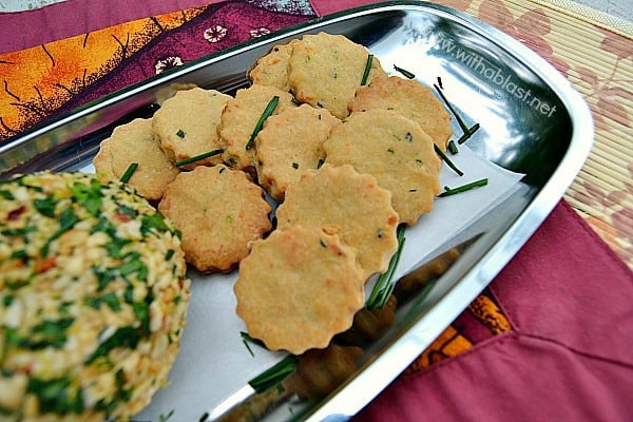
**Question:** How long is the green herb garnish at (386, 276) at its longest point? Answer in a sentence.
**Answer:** Judging from the image, the green herb garnish at (386, 276) is about 0.035 m long.

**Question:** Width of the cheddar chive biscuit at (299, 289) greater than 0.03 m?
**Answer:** Yes.

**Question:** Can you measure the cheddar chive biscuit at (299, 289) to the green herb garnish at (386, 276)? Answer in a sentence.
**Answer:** Taking depth into account, the cheddar chive biscuit at (299, 289) and the green herb garnish at (386, 276) are 0.043 m apart.

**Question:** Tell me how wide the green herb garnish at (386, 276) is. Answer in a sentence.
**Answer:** The width across the green herb garnish at (386, 276) works out to 0.007 m.

